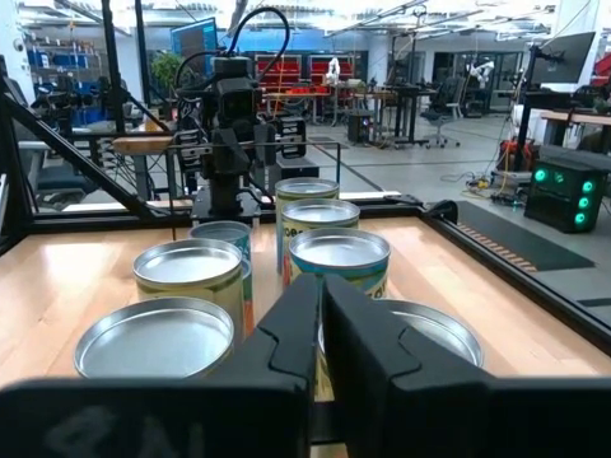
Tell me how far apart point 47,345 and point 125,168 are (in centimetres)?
193.2

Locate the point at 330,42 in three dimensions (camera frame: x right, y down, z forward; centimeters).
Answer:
(31.1, -239.2, 529.6)

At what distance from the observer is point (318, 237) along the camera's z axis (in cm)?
28.5

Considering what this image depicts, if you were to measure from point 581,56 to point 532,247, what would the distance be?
191.1 centimetres

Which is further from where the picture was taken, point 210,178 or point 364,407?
point 210,178

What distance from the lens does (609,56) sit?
3.636m

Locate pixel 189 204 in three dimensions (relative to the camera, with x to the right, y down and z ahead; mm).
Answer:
(-241, -51, 837)

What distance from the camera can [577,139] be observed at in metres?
3.653

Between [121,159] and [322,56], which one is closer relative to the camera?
[121,159]

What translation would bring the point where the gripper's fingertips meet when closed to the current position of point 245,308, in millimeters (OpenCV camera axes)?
(-45, 35, 165)

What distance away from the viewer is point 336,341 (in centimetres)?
9.0

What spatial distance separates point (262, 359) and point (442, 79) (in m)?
6.024

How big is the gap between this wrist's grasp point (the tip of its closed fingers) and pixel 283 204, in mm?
309

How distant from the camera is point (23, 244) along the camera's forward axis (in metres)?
0.644

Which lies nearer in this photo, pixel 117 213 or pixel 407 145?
pixel 117 213

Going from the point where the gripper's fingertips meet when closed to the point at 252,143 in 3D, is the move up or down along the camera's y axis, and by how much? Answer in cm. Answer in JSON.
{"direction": "up", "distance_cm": 13.7}

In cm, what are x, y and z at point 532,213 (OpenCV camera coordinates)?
(194.7, -13.7, 363.7)

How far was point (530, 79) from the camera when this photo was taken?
13.346 feet

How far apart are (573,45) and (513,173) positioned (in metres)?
1.219

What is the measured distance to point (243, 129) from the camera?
58.1 cm

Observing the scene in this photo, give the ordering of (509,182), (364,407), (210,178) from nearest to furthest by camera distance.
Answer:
1. (364,407)
2. (210,178)
3. (509,182)

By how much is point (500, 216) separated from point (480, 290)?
340.9 centimetres

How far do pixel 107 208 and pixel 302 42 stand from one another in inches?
200.37

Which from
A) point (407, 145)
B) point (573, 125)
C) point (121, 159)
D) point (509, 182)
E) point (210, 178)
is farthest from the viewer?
point (407, 145)

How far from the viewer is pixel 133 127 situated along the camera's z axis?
2.419 meters

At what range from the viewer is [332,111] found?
18.399 feet

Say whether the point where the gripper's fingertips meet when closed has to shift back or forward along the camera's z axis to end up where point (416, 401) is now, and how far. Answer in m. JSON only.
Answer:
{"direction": "back", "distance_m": 0.055}
